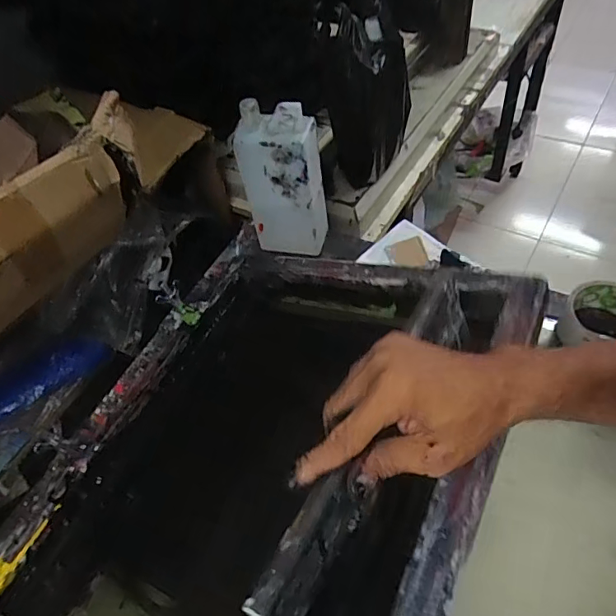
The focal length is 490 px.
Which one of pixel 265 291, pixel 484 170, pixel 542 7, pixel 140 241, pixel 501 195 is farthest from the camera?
pixel 501 195

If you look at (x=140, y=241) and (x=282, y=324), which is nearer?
(x=282, y=324)

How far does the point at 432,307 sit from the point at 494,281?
104 millimetres

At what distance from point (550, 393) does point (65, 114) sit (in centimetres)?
83.5

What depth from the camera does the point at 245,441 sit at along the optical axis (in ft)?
2.332

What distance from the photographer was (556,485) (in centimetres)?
51.2

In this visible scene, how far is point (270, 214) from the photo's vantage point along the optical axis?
2.176 ft

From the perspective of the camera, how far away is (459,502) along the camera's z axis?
340 millimetres

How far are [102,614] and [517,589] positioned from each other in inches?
15.43

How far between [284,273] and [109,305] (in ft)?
1.013

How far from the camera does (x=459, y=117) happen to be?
962 millimetres

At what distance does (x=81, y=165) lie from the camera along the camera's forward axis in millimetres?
465

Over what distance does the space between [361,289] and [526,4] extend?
107.1cm

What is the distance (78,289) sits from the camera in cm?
69.8

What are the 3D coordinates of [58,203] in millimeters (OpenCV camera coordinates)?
(-237, -100, 461)

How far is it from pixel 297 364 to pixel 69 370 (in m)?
0.397

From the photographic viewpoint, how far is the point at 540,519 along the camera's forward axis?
0.506 m

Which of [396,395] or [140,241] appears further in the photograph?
[140,241]

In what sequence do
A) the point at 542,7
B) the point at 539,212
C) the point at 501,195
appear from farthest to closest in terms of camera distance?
the point at 539,212, the point at 501,195, the point at 542,7

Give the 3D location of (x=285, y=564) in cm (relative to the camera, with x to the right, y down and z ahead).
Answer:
(-1.2, 13.7, 25.9)

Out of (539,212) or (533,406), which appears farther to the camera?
(539,212)

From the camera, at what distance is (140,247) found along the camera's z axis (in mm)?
743

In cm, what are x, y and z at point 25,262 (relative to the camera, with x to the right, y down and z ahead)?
(-27.9, -4.5, 48.0)
